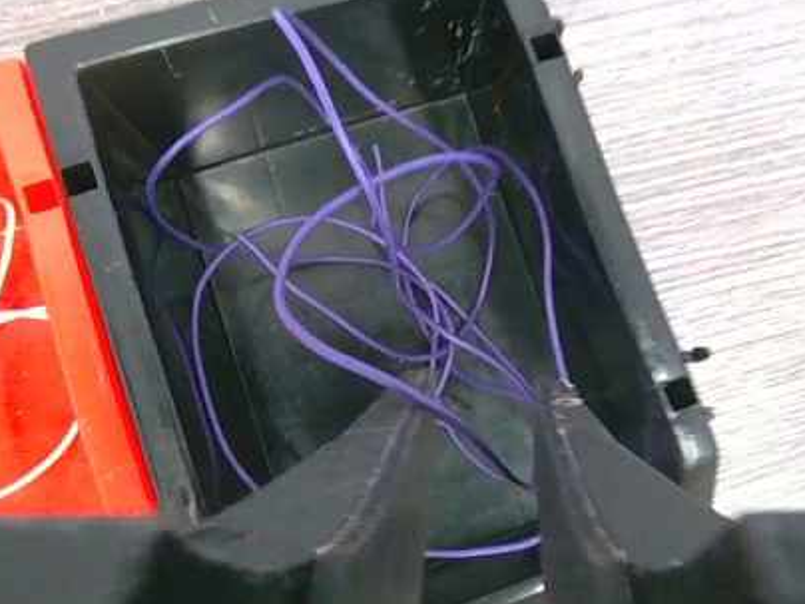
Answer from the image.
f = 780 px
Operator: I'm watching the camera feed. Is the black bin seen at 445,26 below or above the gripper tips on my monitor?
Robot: Above
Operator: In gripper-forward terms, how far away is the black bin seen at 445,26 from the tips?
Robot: About 111 millimetres
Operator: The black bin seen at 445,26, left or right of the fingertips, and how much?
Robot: 11 millimetres to the left
